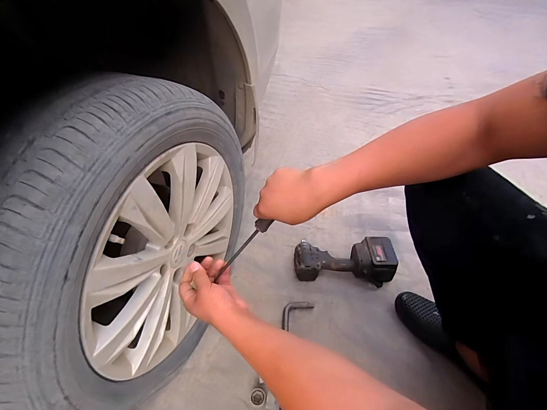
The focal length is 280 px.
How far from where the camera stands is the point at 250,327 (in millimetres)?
424

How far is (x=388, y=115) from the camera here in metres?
1.536

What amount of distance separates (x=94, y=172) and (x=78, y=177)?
0.017 m

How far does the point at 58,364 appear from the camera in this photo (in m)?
0.319

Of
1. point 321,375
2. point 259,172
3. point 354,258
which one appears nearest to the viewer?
point 321,375

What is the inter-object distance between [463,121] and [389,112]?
4.461 ft

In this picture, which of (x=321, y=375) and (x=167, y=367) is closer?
(x=321, y=375)

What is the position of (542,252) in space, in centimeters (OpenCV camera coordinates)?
(38.3, 6.8, 40.3)

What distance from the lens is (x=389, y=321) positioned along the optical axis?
71.1cm

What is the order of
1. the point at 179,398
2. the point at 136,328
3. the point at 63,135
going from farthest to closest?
the point at 179,398 → the point at 136,328 → the point at 63,135

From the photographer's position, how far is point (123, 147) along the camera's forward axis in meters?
0.337

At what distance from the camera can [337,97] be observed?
1.748m

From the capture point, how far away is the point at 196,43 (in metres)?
0.572

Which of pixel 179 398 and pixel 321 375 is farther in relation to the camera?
pixel 179 398

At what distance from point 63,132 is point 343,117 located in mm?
1427

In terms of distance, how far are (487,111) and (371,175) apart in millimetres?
150

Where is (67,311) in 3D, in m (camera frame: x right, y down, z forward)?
(-0.232, 0.120, 0.317)

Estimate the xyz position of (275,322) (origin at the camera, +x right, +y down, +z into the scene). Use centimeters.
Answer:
(0.6, 30.7, 73.8)

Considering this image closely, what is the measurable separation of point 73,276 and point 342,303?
61.5cm

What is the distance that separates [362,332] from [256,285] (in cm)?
28.8

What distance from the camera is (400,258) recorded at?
2.856 feet

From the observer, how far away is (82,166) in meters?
0.302
